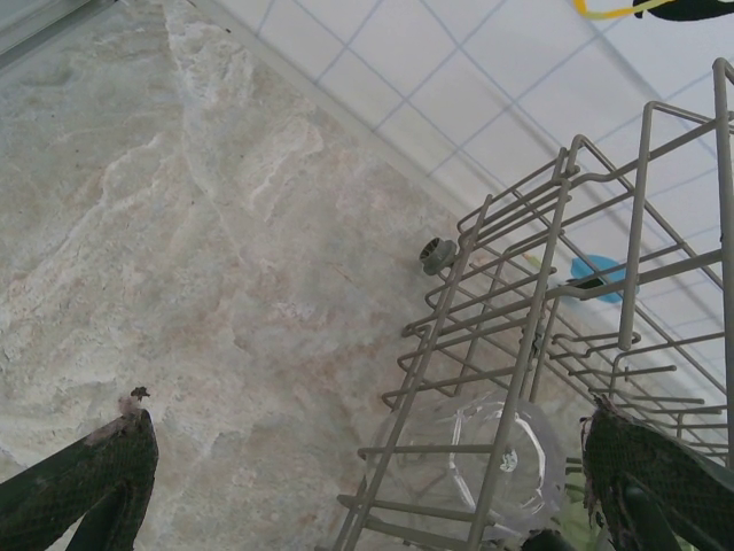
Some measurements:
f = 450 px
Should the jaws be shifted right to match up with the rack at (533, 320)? yes
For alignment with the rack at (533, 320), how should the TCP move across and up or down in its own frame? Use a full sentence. The in-plane displacement from the gripper axis to the rack at (533, 320) amounts to 0.078 meters to the right and 0.043 meters down.
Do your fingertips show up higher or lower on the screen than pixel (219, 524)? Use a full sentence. The fingertips are higher in the 2D image.
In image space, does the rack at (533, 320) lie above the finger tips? Yes.
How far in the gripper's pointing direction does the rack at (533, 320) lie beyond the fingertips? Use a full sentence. Projected onto the approach axis, the distance from the fingertips to the rack at (533, 320) comes to 0.111 meters.
